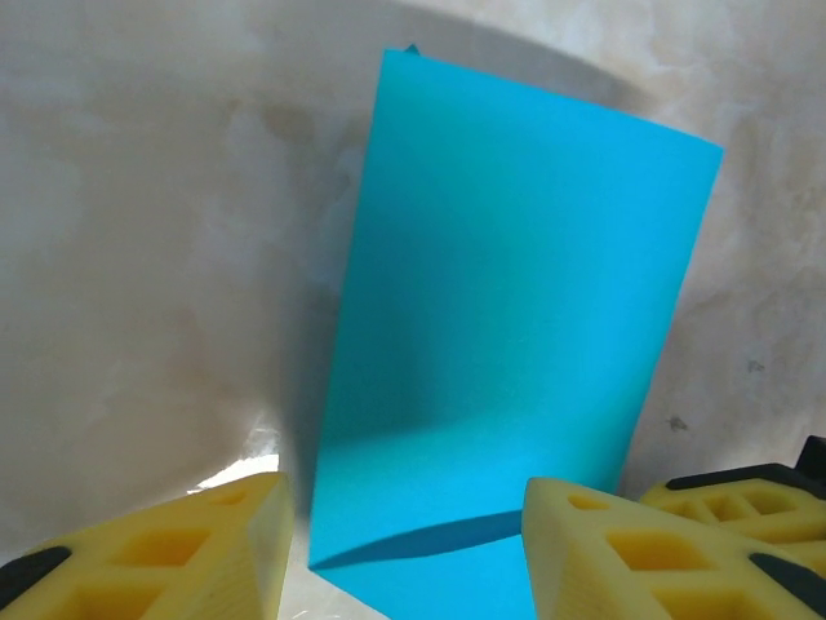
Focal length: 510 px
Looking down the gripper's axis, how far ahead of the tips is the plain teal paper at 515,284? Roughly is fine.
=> 3 cm
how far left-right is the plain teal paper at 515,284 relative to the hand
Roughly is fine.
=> 2 cm right
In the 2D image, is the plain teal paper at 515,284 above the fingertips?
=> yes
